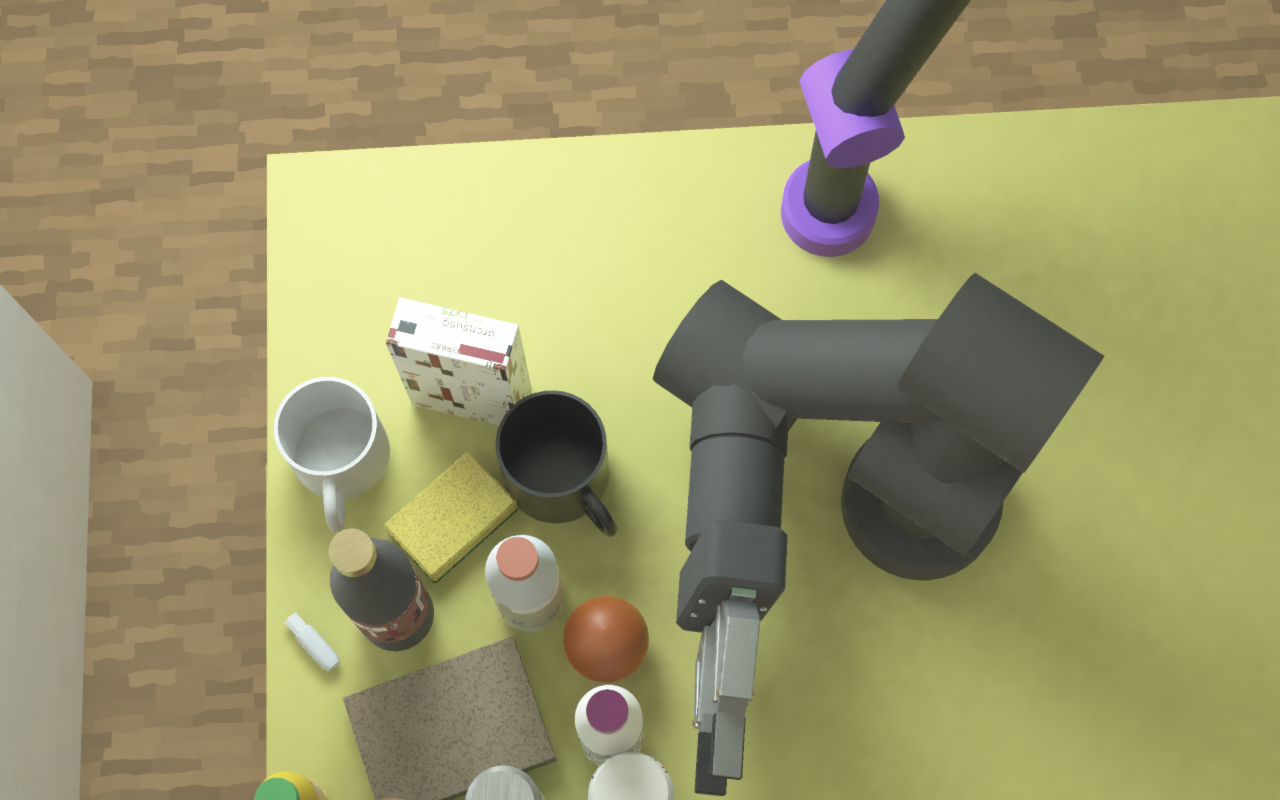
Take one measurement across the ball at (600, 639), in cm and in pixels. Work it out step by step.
Actual size ≈ 6.5 cm
Opposite edges: (563, 639), (648, 639)
Size in pixels = 648 - 563 = 85 px
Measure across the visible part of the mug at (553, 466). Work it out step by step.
Actual size ≈ 10.6 cm
Opposite edges: (545, 391), (560, 522)
Size in pixels = sqrt((560 - 545)^2 + (522 - 391)^2) = 132 px
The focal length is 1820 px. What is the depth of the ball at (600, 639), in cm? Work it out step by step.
Distance from the camera = focal length * actual size / size in pixels = 1820 * 6.5 / 85 = 139.2 cm
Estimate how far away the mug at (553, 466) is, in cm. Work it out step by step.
Distance from the camera = focal length * actual size / size in pixels = 1820 * 10.6 / 132 = 146.2 cm
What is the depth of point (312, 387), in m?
1.44
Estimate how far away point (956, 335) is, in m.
1.21
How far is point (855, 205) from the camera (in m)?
1.50
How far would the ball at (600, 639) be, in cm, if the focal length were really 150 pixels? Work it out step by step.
Distance from the camera = focal length * actual size / size in pixels = 150 * 6.5 / 85 = 11.5 cm
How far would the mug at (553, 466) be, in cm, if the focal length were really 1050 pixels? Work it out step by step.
Distance from the camera = focal length * actual size / size in pixels = 1050 * 10.6 / 132 = 84.3 cm
